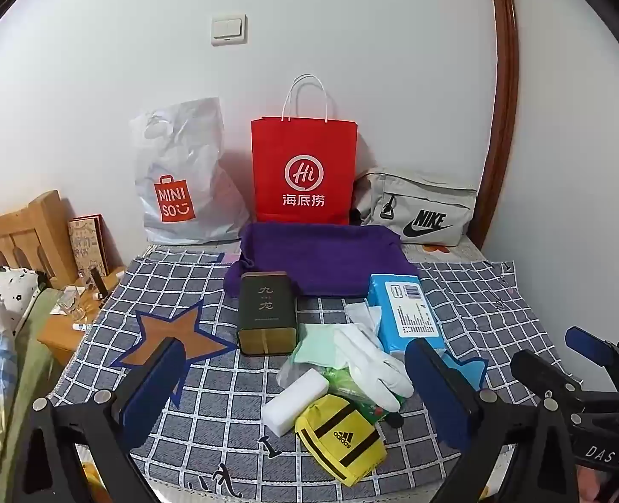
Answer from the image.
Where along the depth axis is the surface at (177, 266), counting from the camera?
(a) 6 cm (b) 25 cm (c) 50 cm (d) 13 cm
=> c
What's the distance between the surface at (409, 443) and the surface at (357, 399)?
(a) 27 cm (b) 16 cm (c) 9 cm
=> c
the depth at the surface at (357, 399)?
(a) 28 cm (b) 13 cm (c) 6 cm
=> a
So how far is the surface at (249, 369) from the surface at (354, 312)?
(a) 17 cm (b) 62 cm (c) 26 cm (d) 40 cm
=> a
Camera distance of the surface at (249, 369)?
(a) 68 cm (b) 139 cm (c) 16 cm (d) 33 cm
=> d
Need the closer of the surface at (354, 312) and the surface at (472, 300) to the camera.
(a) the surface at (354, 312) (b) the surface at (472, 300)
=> a
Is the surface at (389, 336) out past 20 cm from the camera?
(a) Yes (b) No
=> a
